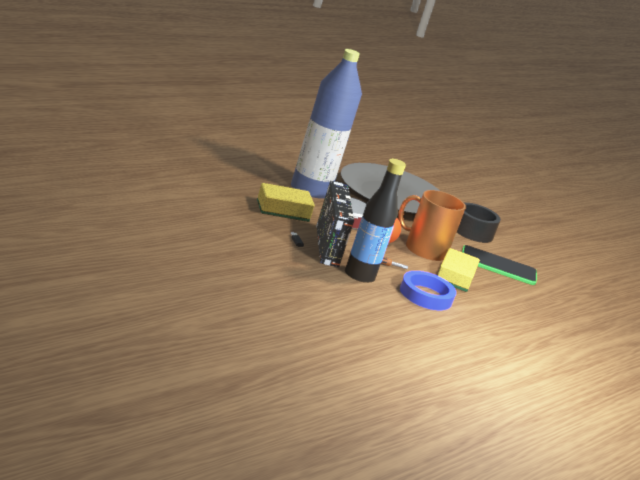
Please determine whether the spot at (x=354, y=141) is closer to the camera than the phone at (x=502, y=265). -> Nope.
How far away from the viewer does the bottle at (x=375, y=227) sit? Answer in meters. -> Close to 2.00 meters.
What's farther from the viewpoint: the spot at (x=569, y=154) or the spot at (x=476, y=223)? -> The spot at (x=569, y=154) is further away.
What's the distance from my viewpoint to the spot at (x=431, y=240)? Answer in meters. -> Looks like 2.20 meters.
